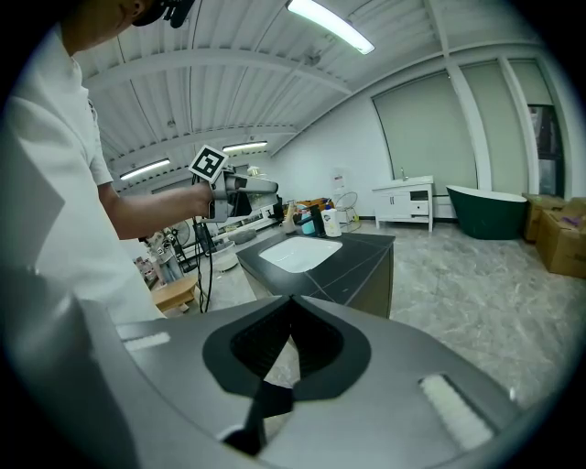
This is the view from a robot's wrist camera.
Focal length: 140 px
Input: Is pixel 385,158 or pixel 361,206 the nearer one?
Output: pixel 385,158
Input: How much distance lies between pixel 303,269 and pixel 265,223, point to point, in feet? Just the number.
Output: 15.5
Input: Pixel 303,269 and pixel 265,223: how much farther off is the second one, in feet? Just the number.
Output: 15.0
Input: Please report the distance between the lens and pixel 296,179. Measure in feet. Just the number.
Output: 14.5
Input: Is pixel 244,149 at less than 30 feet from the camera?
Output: Yes
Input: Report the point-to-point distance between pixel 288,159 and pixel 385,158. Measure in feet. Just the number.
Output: 10.0
